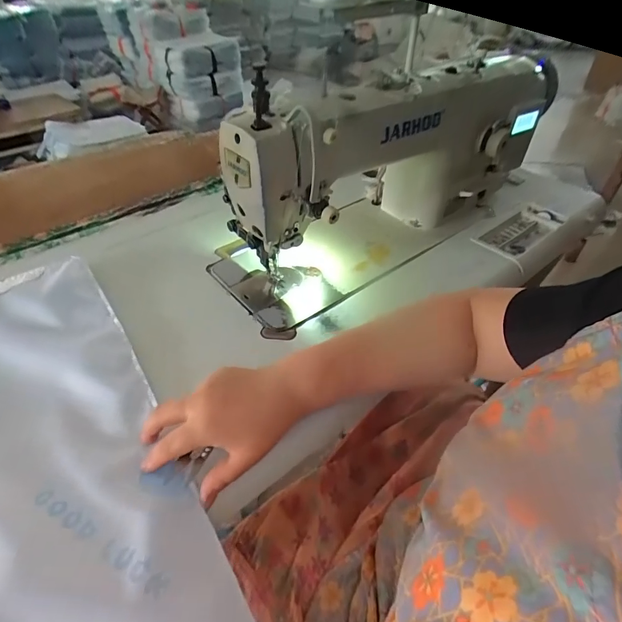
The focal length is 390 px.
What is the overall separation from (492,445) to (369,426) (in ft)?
1.187

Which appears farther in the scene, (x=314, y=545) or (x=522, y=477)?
(x=314, y=545)

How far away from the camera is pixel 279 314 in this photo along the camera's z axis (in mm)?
514

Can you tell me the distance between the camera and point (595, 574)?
16.3 centimetres

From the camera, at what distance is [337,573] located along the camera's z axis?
0.449 meters

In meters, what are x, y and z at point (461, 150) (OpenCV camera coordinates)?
(0.238, -0.254, 0.624)

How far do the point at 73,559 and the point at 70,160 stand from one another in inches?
32.00

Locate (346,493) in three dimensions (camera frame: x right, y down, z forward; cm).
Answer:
(5.2, 26.6, 57.5)

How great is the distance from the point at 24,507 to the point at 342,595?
1.065 feet

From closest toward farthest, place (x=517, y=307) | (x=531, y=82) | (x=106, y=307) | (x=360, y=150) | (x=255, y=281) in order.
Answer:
1. (x=517, y=307)
2. (x=360, y=150)
3. (x=106, y=307)
4. (x=255, y=281)
5. (x=531, y=82)

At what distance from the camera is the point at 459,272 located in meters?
0.595

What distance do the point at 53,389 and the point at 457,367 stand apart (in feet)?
1.366

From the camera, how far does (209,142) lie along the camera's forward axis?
0.907 meters

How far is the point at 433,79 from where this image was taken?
20.50 inches

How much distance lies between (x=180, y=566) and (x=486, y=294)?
0.365 m

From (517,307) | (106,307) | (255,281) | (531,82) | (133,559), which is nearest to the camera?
(133,559)

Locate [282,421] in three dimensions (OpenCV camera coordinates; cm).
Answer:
(-2.5, 9.8, 35.2)

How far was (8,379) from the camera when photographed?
0.421 m

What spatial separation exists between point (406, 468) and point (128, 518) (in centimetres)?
37.3

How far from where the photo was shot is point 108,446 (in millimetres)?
371

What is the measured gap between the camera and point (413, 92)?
1.613 ft

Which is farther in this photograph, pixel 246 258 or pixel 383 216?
pixel 383 216
